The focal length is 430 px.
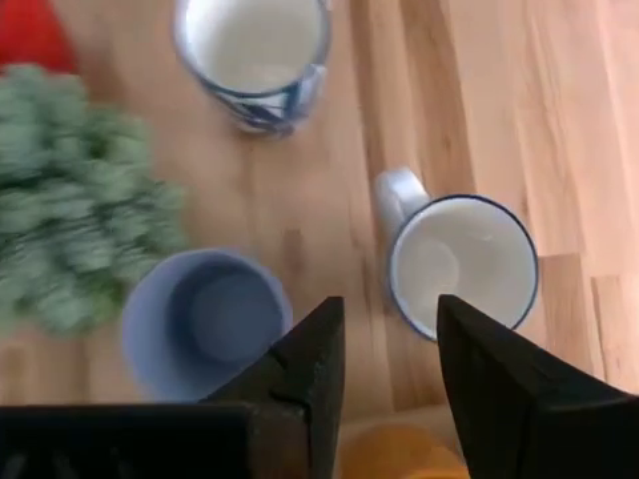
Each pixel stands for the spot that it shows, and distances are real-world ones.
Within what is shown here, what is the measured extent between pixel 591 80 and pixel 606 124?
4.1 cm

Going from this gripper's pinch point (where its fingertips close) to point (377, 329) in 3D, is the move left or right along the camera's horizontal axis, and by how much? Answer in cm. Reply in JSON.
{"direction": "right", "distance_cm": 2.6}

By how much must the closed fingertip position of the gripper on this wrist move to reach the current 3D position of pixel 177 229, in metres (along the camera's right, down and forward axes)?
(-0.101, -0.024, 0.148)

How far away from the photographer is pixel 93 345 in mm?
330

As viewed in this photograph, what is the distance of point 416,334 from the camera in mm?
335

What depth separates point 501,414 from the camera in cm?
6.8

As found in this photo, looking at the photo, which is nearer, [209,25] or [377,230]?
[209,25]

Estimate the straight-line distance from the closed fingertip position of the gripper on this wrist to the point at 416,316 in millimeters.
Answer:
130

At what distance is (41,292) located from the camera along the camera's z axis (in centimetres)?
22.4

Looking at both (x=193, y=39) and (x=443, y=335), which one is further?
(x=193, y=39)

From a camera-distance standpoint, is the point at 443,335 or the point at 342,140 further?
the point at 342,140

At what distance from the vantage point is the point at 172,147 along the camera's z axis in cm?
34.7

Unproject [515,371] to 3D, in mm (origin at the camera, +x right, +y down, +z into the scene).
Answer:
(30, 20, 64)

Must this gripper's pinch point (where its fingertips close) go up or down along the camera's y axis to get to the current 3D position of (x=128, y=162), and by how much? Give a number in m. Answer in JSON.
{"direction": "up", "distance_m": 0.060}

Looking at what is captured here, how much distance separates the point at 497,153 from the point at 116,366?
13.43 inches

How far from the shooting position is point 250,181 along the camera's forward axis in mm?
345

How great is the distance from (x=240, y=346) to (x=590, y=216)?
305mm

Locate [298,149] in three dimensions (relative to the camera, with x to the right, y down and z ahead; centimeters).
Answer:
(-1.6, -7.2, 34.9)

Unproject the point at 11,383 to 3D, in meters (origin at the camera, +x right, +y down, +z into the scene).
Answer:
(-0.220, 0.104, 0.326)

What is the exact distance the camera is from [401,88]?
0.355 m

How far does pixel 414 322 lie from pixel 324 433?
0.543 feet

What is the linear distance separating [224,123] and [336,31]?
0.121 metres

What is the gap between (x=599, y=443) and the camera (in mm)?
44

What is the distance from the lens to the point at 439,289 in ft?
0.850

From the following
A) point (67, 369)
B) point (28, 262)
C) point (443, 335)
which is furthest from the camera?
point (67, 369)

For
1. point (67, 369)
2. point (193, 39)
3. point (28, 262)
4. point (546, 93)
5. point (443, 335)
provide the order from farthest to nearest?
point (546, 93) → point (67, 369) → point (193, 39) → point (28, 262) → point (443, 335)

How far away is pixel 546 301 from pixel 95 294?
32.1 centimetres
